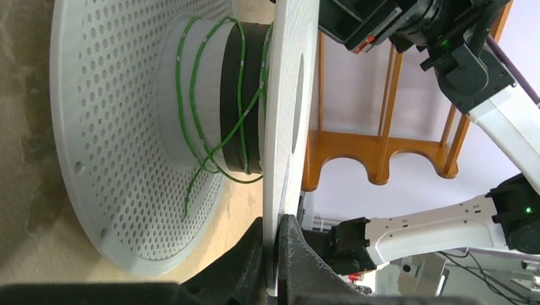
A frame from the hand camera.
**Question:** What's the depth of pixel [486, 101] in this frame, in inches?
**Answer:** Around 13.4 in

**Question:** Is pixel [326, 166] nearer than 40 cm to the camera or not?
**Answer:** No

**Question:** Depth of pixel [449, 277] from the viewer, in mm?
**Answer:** Around 880 mm

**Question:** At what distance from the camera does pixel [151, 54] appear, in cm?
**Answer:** Around 16.7 cm

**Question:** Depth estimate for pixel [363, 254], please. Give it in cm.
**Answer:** Around 53.3 cm

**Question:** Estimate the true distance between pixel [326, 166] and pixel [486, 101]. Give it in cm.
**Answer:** Around 54.1 cm

